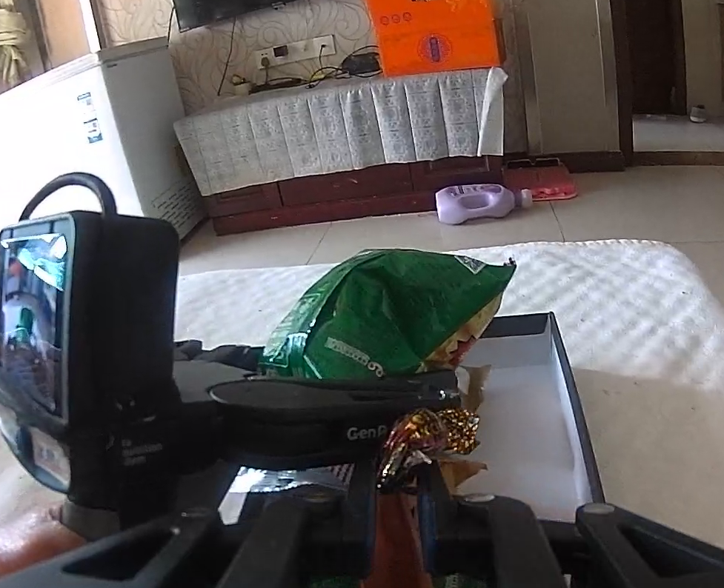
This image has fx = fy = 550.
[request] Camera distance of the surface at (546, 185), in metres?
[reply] Approx. 1.926 m.
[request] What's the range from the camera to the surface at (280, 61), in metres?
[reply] Approx. 2.237 m.
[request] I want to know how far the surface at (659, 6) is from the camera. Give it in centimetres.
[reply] Approx. 280.5 cm.
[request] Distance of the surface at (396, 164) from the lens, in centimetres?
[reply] Approx. 195.3 cm.
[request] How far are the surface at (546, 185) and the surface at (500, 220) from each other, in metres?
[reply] Approx. 0.263 m.
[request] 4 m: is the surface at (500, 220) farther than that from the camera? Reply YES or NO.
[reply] NO.
